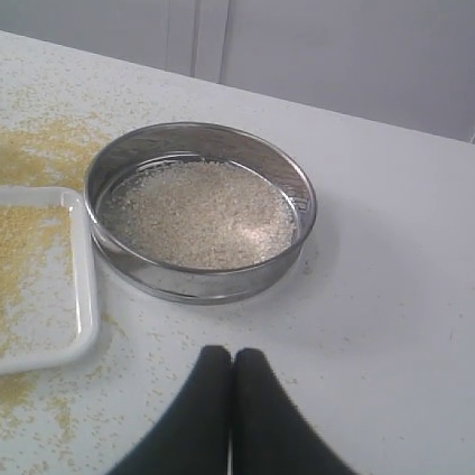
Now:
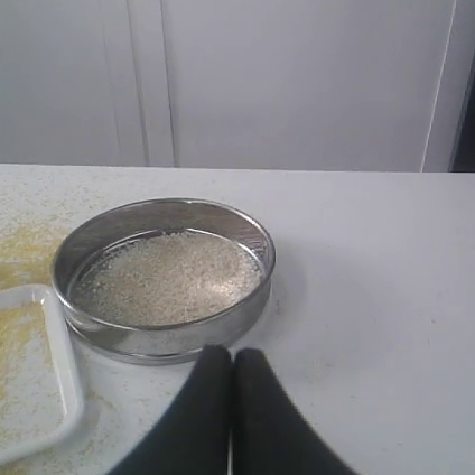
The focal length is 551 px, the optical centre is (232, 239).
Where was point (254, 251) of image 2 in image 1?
[292, 200]
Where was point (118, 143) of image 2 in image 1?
[167, 37]
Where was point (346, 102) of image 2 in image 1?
[418, 43]
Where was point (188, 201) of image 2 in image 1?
[236, 131]
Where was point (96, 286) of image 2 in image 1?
[126, 203]
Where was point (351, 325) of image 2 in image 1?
[376, 301]
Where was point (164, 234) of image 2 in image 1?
[203, 161]
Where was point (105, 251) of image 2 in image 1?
[141, 167]
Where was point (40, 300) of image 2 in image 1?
[69, 207]
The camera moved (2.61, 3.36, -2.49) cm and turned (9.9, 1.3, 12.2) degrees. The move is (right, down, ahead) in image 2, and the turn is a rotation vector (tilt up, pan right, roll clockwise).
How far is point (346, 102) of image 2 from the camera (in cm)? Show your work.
Same point in image 1: (418, 43)
Lens distortion: small
With the camera's turn undone = (418, 43) rotated by (-9.9, -1.3, -12.2) degrees = (362, 114)
Shift in x = 362 - 346 = 16 px
Pixels from centre = 362 - 232 = 130 px
Depth = (focal length * move right - pixels from centre * move ahead) / shift = (551 * 2.61 - 130 * (-2.49)) / 16 = (1438.11 - (-323.7)) / 16 = 1761.81 / 16 = 110.1 cm
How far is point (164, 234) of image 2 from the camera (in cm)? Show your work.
Same point in image 1: (203, 161)
Lens distortion: small
With the camera's turn undone = (203, 161) rotated by (-9.9, -1.3, -12.2) degrees = (185, 265)
Shift in y = 265 - 234 = 31 px
Pixels from centre = 265 - 239 = 26 px
Depth = (focal length * move down - pixels from centre * move ahead) / shift = (551 * 3.36 - 26 * (-2.49)) / 31 = (1851.36 - (-64.74)) / 31 = 1916.1 / 31 = 61.8 cm
